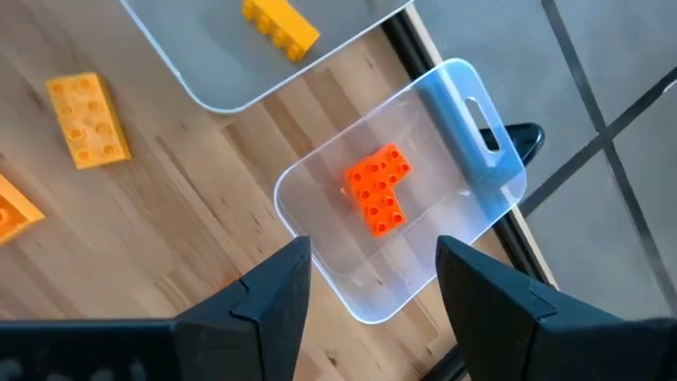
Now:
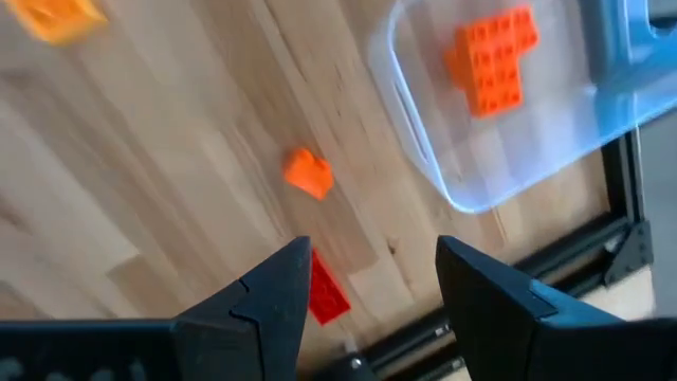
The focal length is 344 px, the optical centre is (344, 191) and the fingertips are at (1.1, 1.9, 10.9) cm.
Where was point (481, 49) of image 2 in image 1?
[361, 186]
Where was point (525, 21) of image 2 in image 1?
[394, 157]
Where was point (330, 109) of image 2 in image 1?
[252, 249]
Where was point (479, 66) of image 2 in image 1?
[362, 199]
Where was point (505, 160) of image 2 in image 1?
[416, 258]
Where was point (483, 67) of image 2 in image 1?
[366, 199]
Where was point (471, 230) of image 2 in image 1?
[403, 327]
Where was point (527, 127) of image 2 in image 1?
[427, 228]
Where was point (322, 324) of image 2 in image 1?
out of view
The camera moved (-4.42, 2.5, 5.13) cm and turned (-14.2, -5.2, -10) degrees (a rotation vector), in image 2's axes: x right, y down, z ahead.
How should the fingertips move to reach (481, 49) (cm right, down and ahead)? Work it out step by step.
Same point in image 1: (361, 186)
Lens distortion: small
With the camera's turn undone = (361, 186) rotated by (14.2, 5.2, 10) degrees = (402, 105)
Parallax in x = 402 - 481 = -79 px
Pixels from centre = 402 - 344 = 58 px
Depth = (focal length * move right - pixels from centre * move ahead) / parallax = (344 * (-4.42) - 58 * 5.13) / (-79) = (-1520.48 - 297.54) / (-79) = -1818.02 / (-79) = 23.0 cm
Right of the camera = (x - centre x) * depth / focal length = (481 - 344) * 23.0 / 344 = 9.2 cm
Down from the camera = (y - centre y) * depth / focal length = (49 - 191) * 23.0 / 344 = -9.5 cm
From the fingertips = (right, down, depth) - fingertips = (9.2, -9.5, 23.0) - (1.1, 1.9, 10.9) = (8.1, -11.4, 12.1) cm
Between the fingers? no
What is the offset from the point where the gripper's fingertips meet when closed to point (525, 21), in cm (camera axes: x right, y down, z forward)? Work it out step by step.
Same point in image 1: (394, 157)
Lens distortion: small
With the camera's turn undone = (394, 157) rotated by (14.2, 5.2, 10) degrees = (443, 79)
Parallax in x = 443 - 525 = -82 px
Pixels from centre = 443 - 344 = 99 px
Depth = (focal length * move right - pixels from centre * move ahead) / parallax = (344 * (-4.42) - 99 * 5.13) / (-82) = (-1520.48 - 507.87) / (-82) = -2028.35 / (-82) = 24.7 cm
Right of the camera: about 13.1 cm
Down from the camera: about -12.3 cm
From the fingertips = (right, down, depth) - fingertips = (13.1, -12.3, 24.7) - (1.1, 1.9, 10.9) = (12.0, -14.2, 13.8) cm
Between the fingers? no
